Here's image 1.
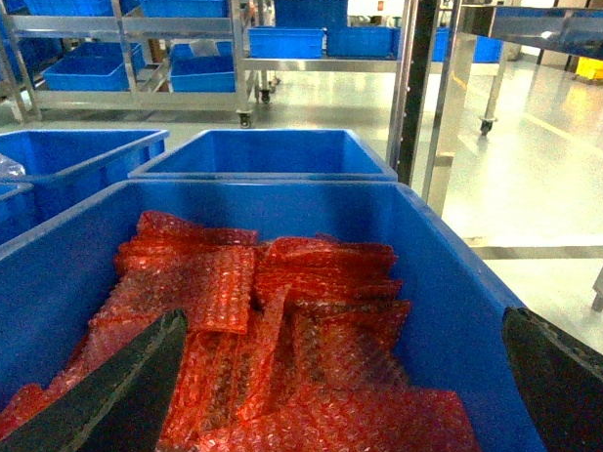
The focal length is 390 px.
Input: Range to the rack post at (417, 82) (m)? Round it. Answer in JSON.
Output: {"value_m": 0.70}
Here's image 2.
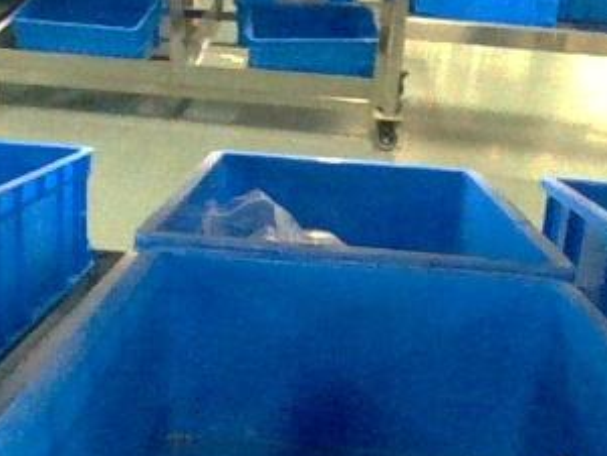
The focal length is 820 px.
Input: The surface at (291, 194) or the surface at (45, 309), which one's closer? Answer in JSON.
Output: {"value": "surface at (45, 309)"}
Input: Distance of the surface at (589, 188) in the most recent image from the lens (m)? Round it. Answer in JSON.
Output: {"value_m": 1.05}
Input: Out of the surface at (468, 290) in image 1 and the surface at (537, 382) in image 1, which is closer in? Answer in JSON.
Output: {"value": "surface at (537, 382) in image 1"}
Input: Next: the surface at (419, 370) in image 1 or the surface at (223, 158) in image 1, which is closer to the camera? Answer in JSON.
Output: {"value": "surface at (419, 370) in image 1"}
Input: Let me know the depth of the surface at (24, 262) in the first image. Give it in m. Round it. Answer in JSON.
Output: {"value_m": 0.29}
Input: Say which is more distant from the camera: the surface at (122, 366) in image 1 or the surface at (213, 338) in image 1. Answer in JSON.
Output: {"value": "surface at (213, 338) in image 1"}
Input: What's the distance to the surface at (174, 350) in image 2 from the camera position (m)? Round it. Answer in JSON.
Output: {"value_m": 0.63}
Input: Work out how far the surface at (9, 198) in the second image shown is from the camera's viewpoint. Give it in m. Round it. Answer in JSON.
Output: {"value_m": 0.79}
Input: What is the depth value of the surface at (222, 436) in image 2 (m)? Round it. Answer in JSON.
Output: {"value_m": 0.64}
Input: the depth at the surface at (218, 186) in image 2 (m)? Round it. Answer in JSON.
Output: {"value_m": 1.00}
